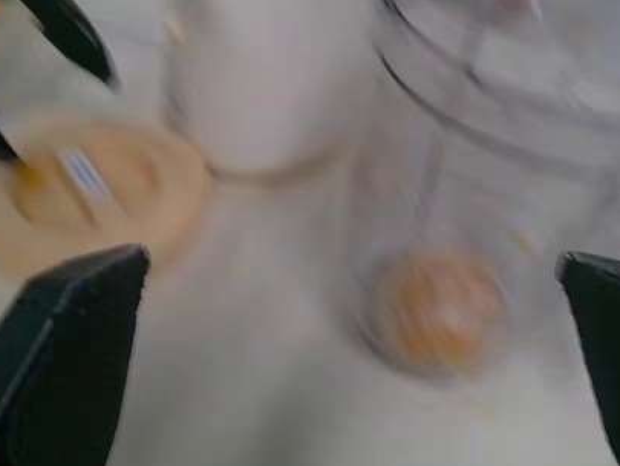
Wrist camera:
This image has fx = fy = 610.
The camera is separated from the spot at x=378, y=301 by 27.5 cm.
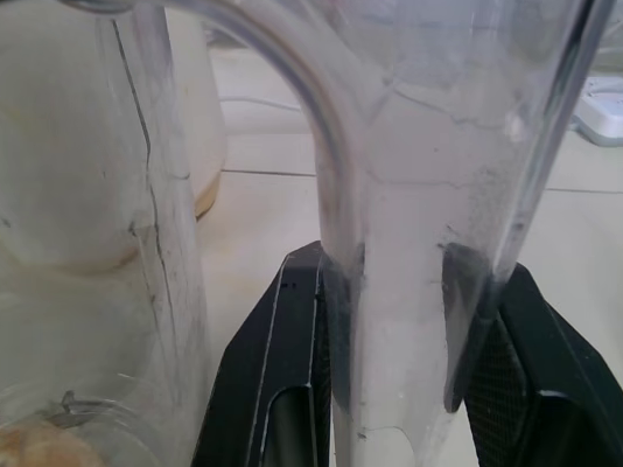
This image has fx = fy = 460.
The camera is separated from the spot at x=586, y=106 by 37.1 cm.
